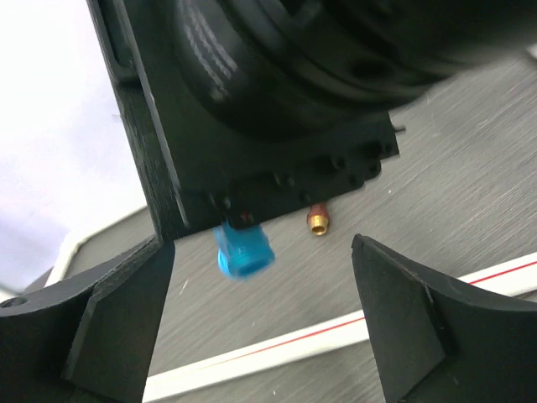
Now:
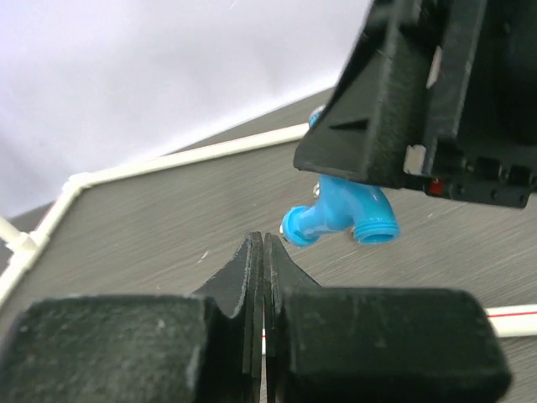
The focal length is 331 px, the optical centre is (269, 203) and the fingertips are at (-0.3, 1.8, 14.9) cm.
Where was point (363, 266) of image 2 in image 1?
[329, 262]
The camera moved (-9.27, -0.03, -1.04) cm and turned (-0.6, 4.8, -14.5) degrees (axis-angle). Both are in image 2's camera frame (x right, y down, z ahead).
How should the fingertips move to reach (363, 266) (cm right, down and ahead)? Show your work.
Same point in image 1: (329, 262)
Lens distortion: small
Without the rotation = (329, 262) rotated by (0.6, -4.8, 14.5) degrees = (285, 267)
Disparity in x = 285 - 363 = -78 px
Pixels from centre = 285 - 269 = 16 px
Depth = (focal length · move right - pixels from centre · move ahead) / disparity = (331 · (-9.27) - 16 · (-1.04)) / (-78) = (-3068.37 - (-16.64)) / (-78) = -3051.73 / (-78) = 39.1 cm
Right of the camera = (x - centre x) · depth / focal length = (363 - 269) · 39.1 / 331 = 11.1 cm
Down from the camera = (y - centre y) · depth / focal length = (266 - 203) · 39.1 / 331 = 7.4 cm
Offset = (right, down, depth) - fingertips = (11.1, 7.4, 39.1) - (-0.3, 1.8, 14.9) = (11.4, 5.6, 24.2) cm
Is that point where the fingertips would close? no
